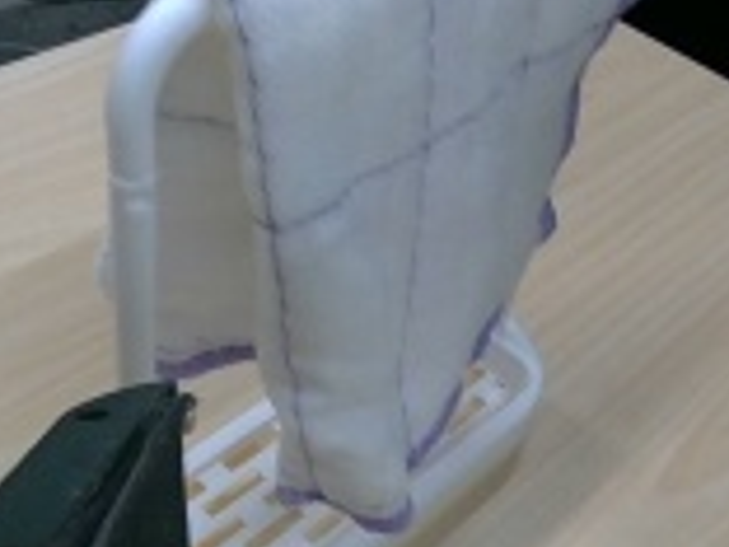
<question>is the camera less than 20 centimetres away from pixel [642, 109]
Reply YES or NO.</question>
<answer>NO.</answer>
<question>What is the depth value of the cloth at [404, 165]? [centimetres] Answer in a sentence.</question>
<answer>The depth of the cloth at [404, 165] is 20.1 centimetres.</answer>
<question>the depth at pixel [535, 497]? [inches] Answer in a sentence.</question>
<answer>The distance from the camera to pixel [535, 497] is 13.1 inches.</answer>
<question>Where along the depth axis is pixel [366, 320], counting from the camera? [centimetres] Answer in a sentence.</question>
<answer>Seen from the camera, pixel [366, 320] lies at a depth of 20.6 centimetres.</answer>
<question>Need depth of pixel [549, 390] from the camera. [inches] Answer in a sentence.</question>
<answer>The z-distance from the camera to pixel [549, 390] is 14.6 inches.</answer>
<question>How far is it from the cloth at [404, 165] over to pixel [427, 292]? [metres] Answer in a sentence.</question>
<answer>As the crow flies, the cloth at [404, 165] to pixel [427, 292] is 0.039 metres.</answer>
